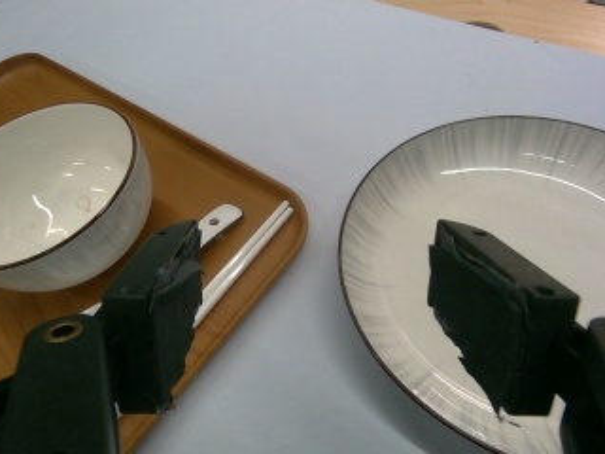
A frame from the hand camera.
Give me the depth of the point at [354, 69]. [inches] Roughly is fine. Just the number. 13
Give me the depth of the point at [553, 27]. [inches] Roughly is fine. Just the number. 14
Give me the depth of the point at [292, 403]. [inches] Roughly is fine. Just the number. 8
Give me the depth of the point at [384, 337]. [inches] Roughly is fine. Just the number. 8
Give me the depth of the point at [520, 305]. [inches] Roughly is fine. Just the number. 3
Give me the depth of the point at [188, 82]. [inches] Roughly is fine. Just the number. 14
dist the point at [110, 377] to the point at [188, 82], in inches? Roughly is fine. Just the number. 13
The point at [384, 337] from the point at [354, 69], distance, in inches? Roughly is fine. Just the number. 9
